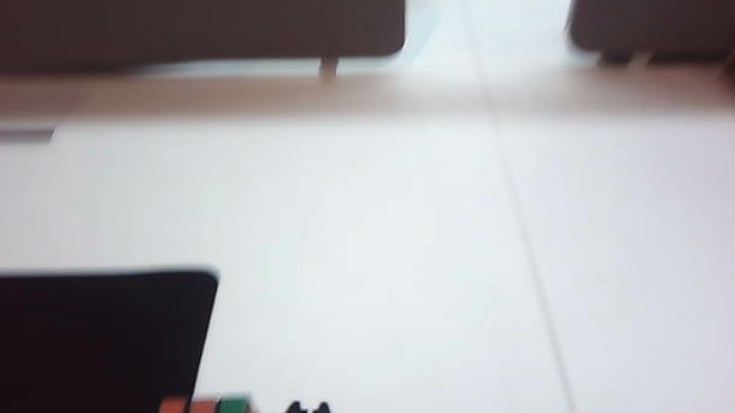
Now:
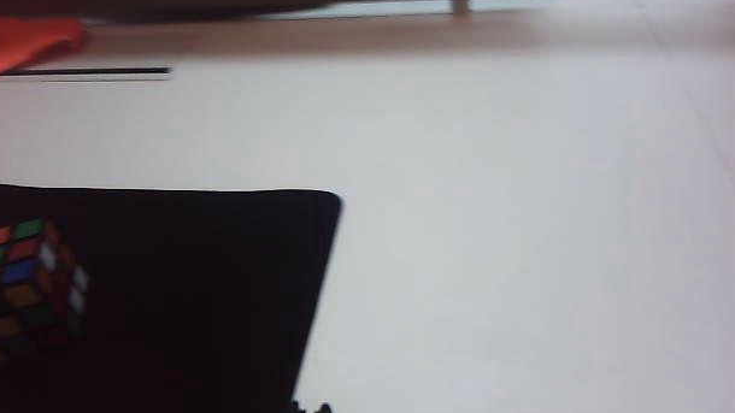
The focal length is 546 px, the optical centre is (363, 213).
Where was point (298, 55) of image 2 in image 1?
[180, 117]
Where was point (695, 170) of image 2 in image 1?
[496, 240]
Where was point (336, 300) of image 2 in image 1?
[210, 376]
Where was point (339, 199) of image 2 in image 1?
[214, 278]
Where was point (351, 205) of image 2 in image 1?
[225, 282]
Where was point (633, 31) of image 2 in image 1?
[469, 98]
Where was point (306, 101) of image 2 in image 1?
[187, 170]
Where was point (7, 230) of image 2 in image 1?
out of view
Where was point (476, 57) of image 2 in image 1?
[340, 122]
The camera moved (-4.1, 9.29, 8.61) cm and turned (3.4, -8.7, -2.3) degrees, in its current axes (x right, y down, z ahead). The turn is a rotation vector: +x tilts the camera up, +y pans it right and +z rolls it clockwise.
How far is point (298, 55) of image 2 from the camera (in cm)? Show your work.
In image 1: (180, 117)
Lens distortion: small
Without the rotation = (180, 117) rotated by (-3.4, 8.7, 2.3) degrees = (273, 148)
Shift in y = 148 - 55 = 93 px
Pixels from centre = 148 - 213 = -65 px
Depth = (focal length * move down - pixels from centre * move ahead) / shift = (546 * 9.29 - (-65) * 8.61) / 93 = (5072.34 - (-559.65)) / 93 = 5631.99 / 93 = 60.6 cm
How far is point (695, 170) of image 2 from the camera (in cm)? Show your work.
In image 1: (496, 240)
Lens distortion: small
Without the rotation = (496, 240) rotated by (-3.4, 8.7, 2.3) degrees = (587, 282)
Shift in y = 282 - 170 = 112 px
Pixels from centre = 282 - 213 = 69 px
Depth = (focal length * move down - pixels from centre * move ahead) / shift = (546 * 9.29 - 69 * 8.61) / 112 = (5072.34 - 594.09) / 112 = 4478.25 / 112 = 40.0 cm
